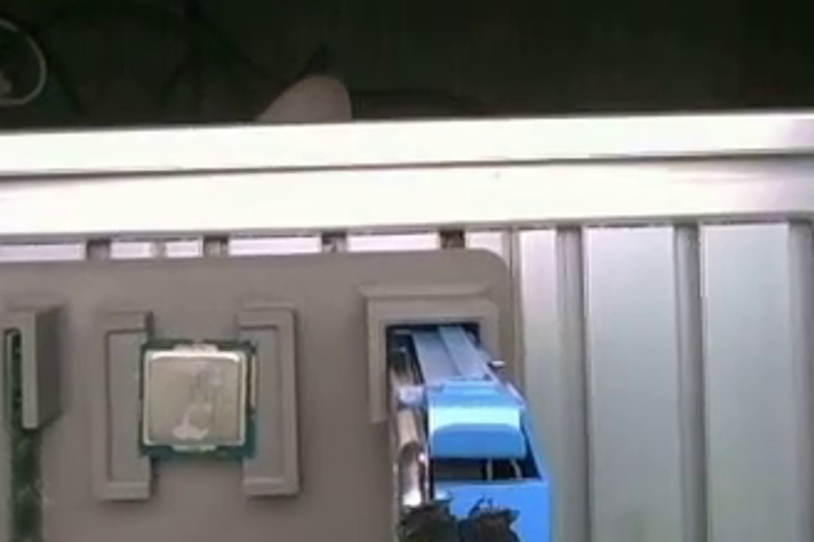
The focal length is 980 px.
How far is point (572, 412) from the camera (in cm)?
32.9
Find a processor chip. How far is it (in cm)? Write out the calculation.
Position in the image: (196, 382)
Endpoints: (196, 342), (196, 454)
Apparent size = 454 − 342 = 112 px
Physical size ≈ 3.5 cm
Depth = focal length × physical size ÷ apparent size = 980 × 3.5 ÷ 112 = 30.6 cm
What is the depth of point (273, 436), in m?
0.310
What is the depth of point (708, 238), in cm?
33.0
